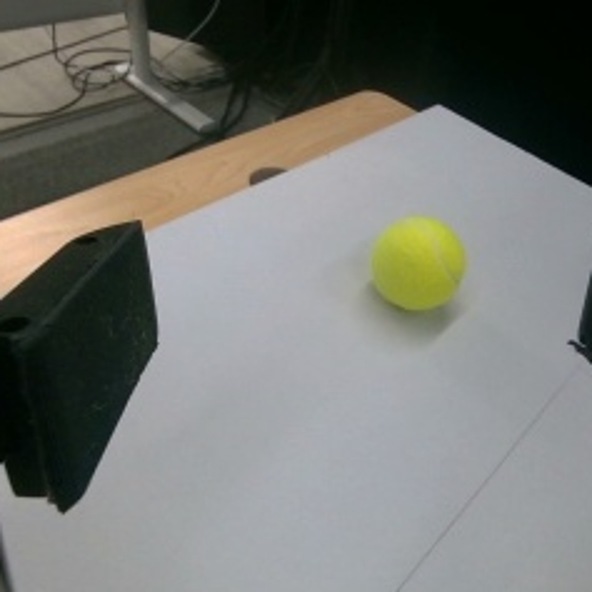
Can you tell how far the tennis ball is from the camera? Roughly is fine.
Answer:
Approximately 14 inches.
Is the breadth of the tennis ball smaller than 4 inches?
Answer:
Yes.
